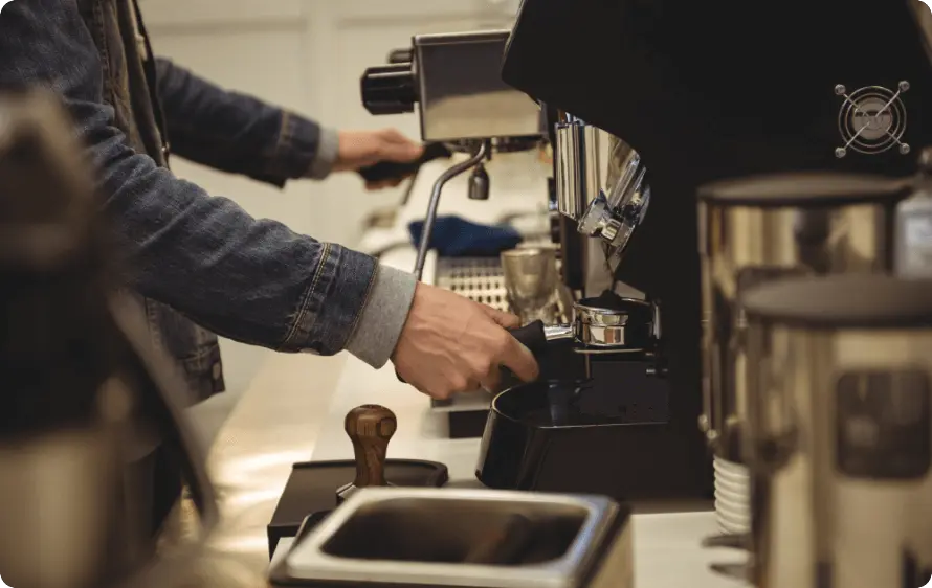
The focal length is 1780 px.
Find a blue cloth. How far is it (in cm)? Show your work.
Location: (466, 238)
Edge pixels: (408, 231), (519, 242)
Apparent span = sqrt((519 - 408)^2 + (242 - 231)^2) = 112 px
Real span: about 16.3 cm
Depth = focal length * real span / apparent span = 1780 * 16.3 / 112 = 259.1 cm
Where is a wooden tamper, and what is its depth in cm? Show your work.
Location: (369, 446)
Edge pixels: (340, 502), (376, 404)
Apparent span = sqrt((376 - 340)^2 + (502 - 404)^2) = 104 px
Real span: about 8.5 cm
Depth = focal length * real span / apparent span = 1780 * 8.5 / 104 = 145.5 cm
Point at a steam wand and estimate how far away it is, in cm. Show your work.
Location: (437, 202)
Edge pixels: (415, 275), (485, 140)
Apparent span = sqrt((485 - 415)^2 + (275 - 140)^2) = 152 px
Real span: about 16.5 cm
Depth = focal length * real span / apparent span = 1780 * 16.5 / 152 = 193.2 cm
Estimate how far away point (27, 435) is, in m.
0.96
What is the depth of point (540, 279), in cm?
212.2
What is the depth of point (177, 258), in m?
1.51
